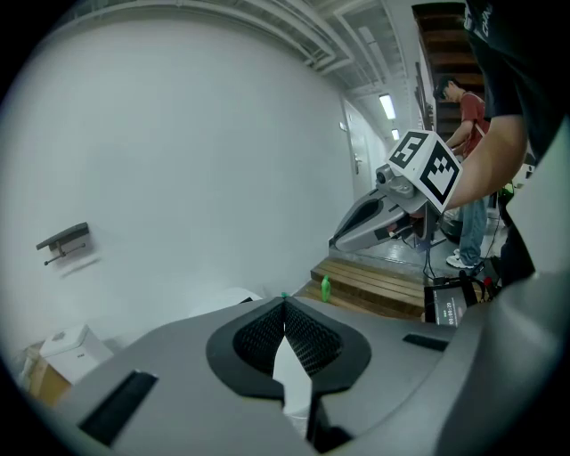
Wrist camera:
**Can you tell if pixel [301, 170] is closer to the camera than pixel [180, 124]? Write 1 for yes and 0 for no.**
0

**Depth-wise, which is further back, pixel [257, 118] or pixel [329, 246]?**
Pixel [329, 246].

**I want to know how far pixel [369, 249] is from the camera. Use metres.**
1.322 m.

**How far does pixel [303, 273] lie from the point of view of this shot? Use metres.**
1.237 m.

